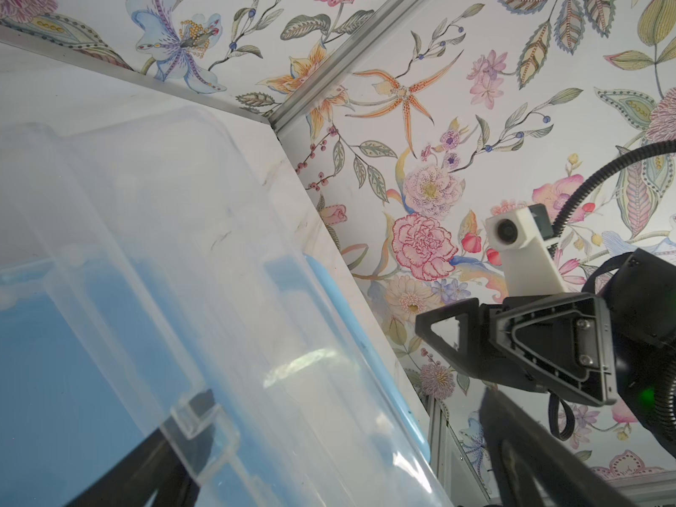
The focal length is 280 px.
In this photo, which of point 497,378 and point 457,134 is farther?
point 457,134

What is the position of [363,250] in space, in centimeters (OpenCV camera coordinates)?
(6.6, -0.7, 69.7)

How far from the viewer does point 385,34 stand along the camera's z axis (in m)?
0.59

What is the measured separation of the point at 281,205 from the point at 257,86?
0.24m

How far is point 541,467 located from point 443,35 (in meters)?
0.68

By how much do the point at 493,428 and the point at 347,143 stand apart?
0.65 meters

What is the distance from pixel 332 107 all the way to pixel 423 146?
0.760 feet

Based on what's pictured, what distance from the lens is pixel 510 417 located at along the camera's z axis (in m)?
0.08

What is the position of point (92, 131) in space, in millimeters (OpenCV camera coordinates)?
(-250, -117, 299)

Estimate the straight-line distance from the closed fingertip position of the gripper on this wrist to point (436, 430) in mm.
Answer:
663

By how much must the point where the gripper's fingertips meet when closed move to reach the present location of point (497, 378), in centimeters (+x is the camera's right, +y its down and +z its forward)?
(13.2, 5.0, 14.1)

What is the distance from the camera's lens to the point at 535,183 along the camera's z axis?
1.763 ft

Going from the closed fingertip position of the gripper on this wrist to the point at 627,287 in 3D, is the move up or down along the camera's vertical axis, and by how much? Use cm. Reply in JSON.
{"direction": "up", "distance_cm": 2.2}

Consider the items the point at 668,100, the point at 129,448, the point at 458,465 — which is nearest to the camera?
the point at 129,448

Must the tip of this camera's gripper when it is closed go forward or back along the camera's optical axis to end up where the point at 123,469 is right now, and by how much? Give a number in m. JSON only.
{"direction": "back", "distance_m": 0.029}

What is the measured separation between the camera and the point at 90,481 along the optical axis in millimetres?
192

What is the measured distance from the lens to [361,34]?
58.1cm

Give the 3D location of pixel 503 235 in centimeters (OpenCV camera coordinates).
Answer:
(14.9, -1.5, 24.8)

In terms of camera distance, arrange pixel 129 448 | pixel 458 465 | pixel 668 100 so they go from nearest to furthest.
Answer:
pixel 129 448
pixel 668 100
pixel 458 465

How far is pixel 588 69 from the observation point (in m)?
0.47

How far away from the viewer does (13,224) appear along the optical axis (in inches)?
8.63

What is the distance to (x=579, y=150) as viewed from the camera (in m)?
0.50

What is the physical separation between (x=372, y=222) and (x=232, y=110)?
368 mm

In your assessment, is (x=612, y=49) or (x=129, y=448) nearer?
(x=129, y=448)

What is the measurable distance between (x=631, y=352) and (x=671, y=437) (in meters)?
0.06

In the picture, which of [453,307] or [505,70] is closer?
[453,307]

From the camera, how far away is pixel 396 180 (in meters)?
0.64
